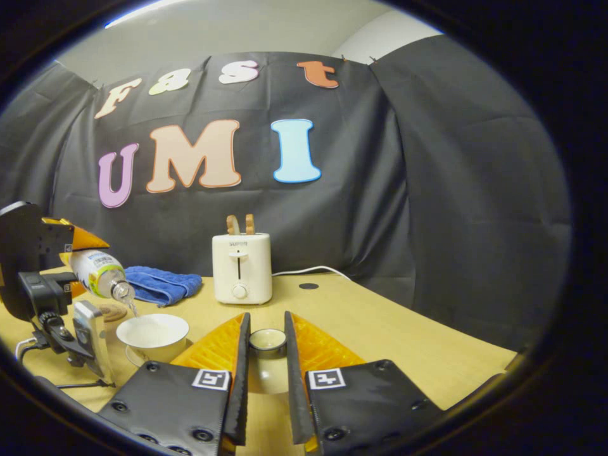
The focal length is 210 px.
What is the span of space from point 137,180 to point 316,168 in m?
0.733

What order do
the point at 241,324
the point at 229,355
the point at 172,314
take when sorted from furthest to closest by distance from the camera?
the point at 172,314, the point at 241,324, the point at 229,355

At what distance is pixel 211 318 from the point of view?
0.333 meters

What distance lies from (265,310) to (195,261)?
1.473 ft

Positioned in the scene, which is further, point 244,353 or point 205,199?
point 205,199

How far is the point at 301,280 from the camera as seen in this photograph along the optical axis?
0.669 metres

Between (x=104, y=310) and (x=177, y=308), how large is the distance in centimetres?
17.1

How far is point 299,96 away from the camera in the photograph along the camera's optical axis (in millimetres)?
795

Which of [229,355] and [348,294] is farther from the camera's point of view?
[348,294]

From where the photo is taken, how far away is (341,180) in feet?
2.401

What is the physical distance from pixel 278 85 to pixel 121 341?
1.154 m

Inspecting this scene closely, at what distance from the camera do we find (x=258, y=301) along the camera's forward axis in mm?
423

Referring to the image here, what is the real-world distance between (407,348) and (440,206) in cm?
57.7

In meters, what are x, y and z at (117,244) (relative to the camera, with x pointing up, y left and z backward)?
(-0.073, 0.760, -0.585)

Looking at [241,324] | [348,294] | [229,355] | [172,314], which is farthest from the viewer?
[348,294]

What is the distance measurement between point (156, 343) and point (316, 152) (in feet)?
2.654

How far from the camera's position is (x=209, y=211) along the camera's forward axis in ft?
2.308

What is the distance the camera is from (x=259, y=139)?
2.464ft

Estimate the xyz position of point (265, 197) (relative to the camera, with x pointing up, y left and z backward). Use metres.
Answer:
(0.128, 0.143, -0.746)

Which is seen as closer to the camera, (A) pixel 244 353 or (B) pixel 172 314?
(A) pixel 244 353

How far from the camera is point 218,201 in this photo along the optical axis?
2.333 ft

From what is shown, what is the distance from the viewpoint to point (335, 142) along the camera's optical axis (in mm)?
766

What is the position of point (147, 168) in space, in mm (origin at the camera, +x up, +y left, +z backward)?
(282, 617, -617)
